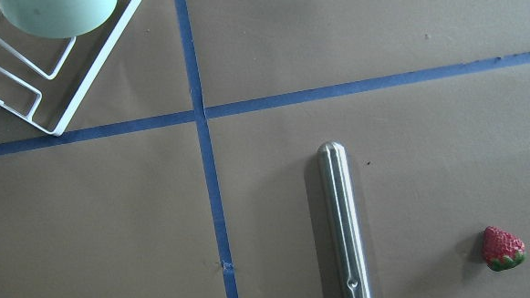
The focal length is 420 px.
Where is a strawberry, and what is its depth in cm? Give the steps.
Position in the image: (504, 249)
Edges: (504, 231), (504, 269)
Apparent size = 269 - 231 = 38 px
True size ~ 3.2 cm
Distance from the camera = focal length * true size / apparent size = 420 * 3.2 / 38 = 35.4 cm
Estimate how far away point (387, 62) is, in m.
0.367
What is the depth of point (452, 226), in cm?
36.8
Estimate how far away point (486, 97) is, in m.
0.368
